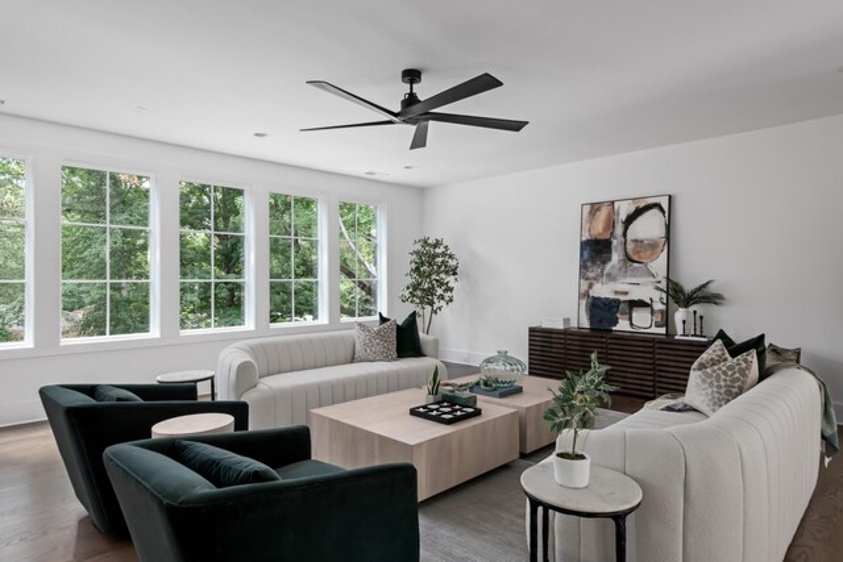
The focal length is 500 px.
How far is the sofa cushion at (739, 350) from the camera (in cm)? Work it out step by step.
Endpoints: (715, 334), (764, 375)
Physical span ≈ 38.0 cm
Span in pixels = √((764 − 715)² + (375 − 334)²) = 64 px
Distance = focal length × physical span ÷ span in pixels = 500 × 38.0 ÷ 64 = 296.9 cm
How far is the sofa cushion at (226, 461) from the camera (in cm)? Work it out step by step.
Endpoints: (175, 444), (280, 480)
Physical span ≈ 36.5 cm
Span in pixels = √((280 − 175)² + (480 − 444)²) = 111 px
Distance = focal length × physical span ÷ span in pixels = 500 × 36.5 ÷ 111 = 164.4 cm
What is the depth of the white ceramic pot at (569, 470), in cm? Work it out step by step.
Endpoints: (553, 470), (590, 470)
Physical span ≈ 12.9 cm
Span in pixels = 590 − 553 = 37 px
Distance = focal length × physical span ÷ span in pixels = 500 × 12.9 ÷ 37 = 174.3 cm
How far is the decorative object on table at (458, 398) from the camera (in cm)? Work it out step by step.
Endpoints: (440, 393), (476, 400)
Physical span ≈ 25.8 cm
Span in pixels = √((476 − 440)² + (400 − 393)²) = 37 px
Distance = focal length × physical span ÷ span in pixels = 500 × 25.8 ÷ 37 = 348.6 cm
